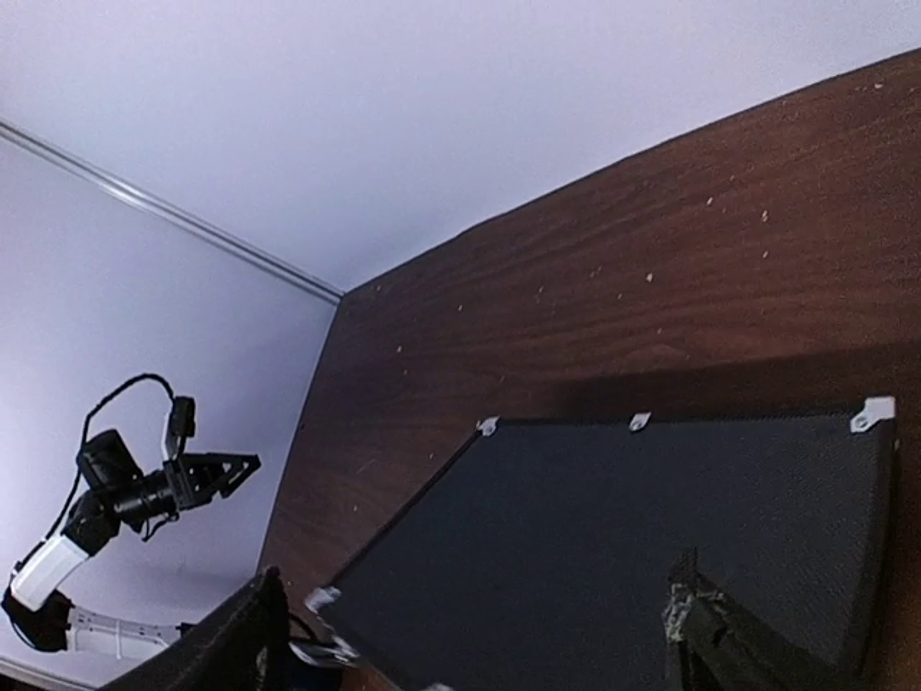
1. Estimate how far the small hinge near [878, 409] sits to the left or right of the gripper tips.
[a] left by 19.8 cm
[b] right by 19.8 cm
[b]
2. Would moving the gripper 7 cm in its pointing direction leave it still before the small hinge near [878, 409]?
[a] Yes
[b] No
[a]
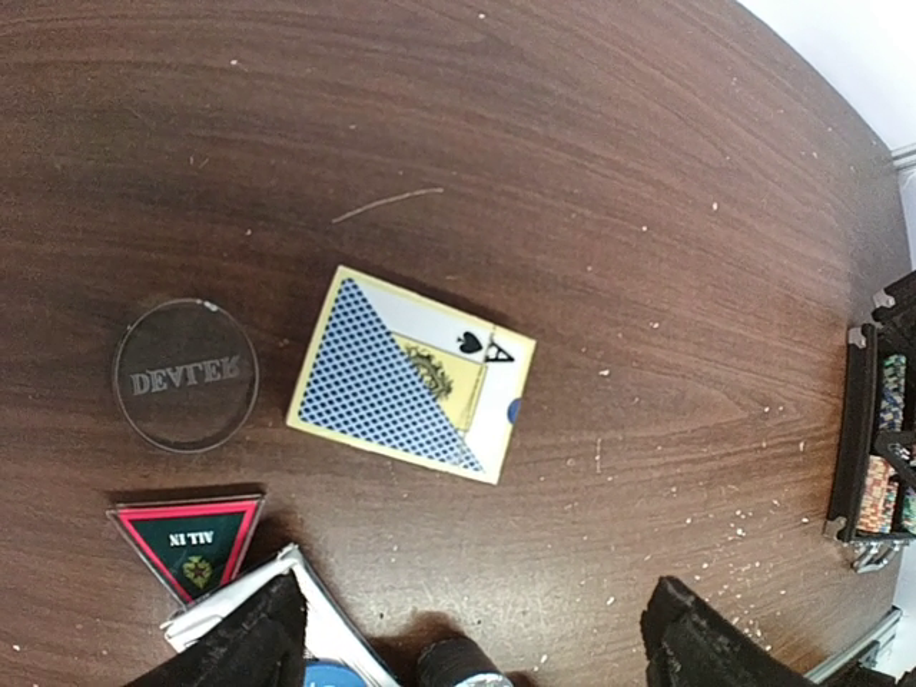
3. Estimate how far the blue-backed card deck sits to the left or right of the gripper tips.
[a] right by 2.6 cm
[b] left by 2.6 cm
[b]
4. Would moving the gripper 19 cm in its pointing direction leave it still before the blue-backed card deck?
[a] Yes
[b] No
[b]
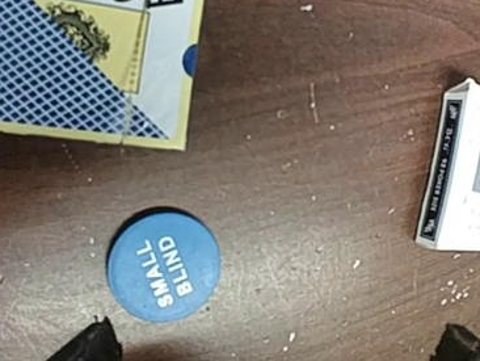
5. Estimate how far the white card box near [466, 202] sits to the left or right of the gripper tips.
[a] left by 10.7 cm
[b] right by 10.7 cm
[b]
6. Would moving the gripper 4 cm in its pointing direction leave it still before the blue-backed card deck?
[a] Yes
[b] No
[a]
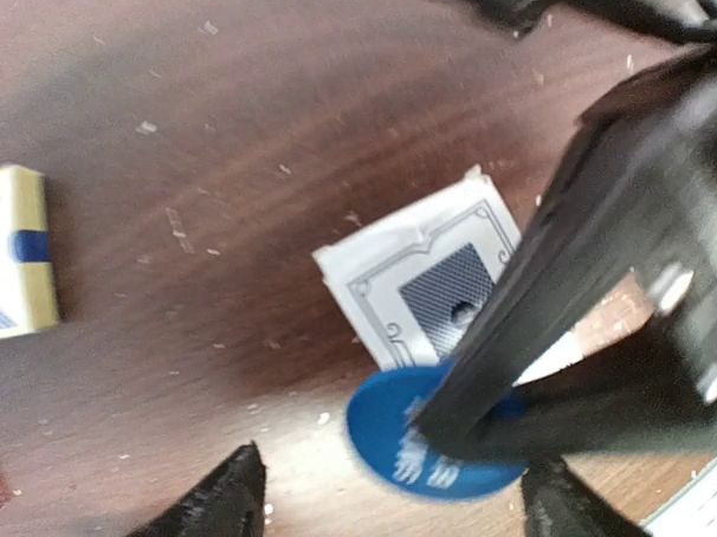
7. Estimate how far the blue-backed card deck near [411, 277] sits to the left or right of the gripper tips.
Right by 0.5 cm.
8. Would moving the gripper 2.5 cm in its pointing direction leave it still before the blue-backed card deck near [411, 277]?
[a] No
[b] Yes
[b]
